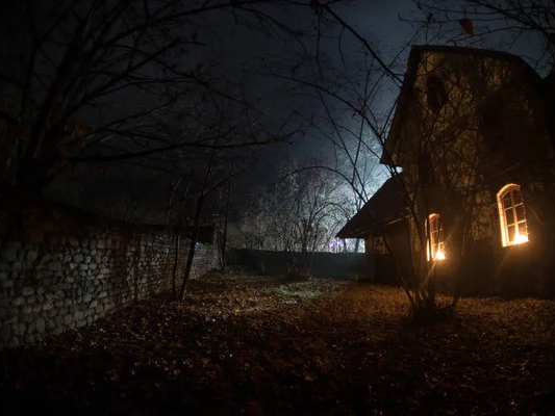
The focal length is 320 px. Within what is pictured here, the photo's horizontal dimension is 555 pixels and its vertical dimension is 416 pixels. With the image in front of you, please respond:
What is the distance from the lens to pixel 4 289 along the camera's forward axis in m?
4.83

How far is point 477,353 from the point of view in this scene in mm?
4891

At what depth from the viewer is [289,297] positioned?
11841 millimetres

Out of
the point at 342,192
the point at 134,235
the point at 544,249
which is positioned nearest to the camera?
the point at 544,249

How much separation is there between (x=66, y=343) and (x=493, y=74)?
1141 centimetres

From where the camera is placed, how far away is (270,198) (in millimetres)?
31039

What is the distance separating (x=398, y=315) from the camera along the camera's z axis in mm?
7694

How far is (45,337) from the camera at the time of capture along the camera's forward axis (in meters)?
5.50

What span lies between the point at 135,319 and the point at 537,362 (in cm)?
750

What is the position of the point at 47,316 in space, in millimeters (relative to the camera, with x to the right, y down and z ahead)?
(-3867, 1835, 5617)

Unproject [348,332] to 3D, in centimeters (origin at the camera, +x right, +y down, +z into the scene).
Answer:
(144, 253, 652)

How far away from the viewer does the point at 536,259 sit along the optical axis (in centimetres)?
746

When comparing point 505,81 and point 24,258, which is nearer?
point 24,258

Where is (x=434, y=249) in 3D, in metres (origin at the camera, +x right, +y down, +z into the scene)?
(5.75, 1.51, 11.59)

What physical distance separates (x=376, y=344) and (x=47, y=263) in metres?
5.85

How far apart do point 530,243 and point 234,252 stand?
80.7ft

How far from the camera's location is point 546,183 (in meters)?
7.28

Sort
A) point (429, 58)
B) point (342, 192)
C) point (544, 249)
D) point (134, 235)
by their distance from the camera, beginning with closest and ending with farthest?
point (544, 249) < point (134, 235) < point (429, 58) < point (342, 192)

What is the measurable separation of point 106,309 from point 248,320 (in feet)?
10.6

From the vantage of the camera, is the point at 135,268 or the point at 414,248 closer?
the point at 135,268

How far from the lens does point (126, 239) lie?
8686mm

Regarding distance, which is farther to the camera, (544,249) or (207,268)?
(207,268)

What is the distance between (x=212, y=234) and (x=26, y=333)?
768 inches
